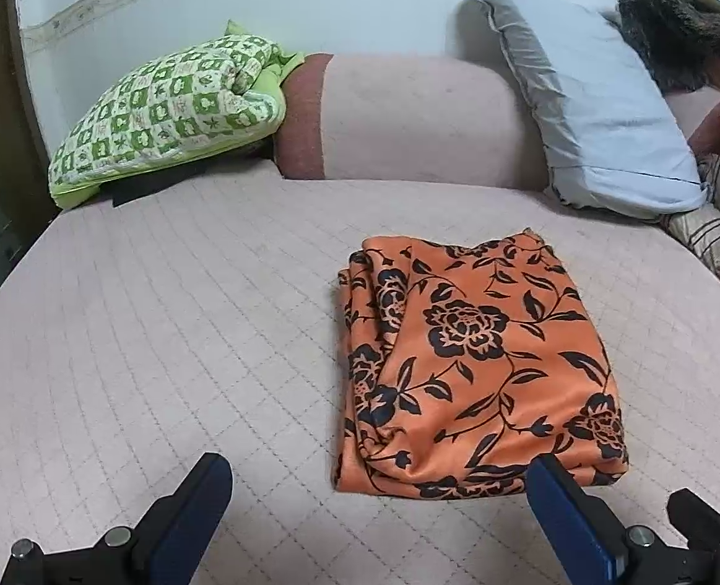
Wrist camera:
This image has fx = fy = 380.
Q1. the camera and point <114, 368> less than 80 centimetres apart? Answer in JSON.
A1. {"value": true}

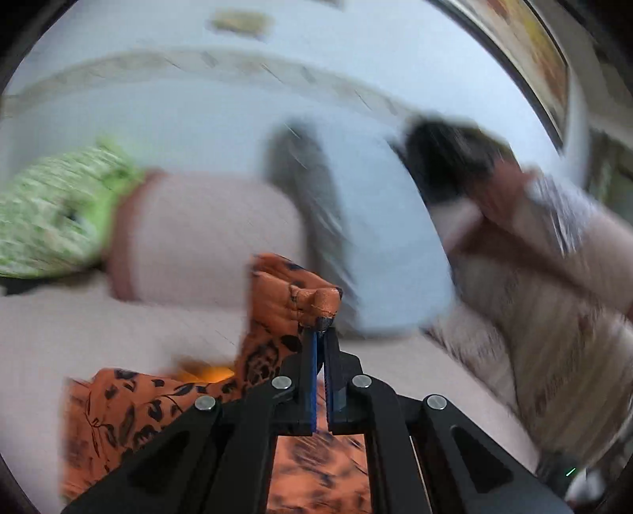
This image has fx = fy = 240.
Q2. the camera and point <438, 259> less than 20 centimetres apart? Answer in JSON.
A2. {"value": false}

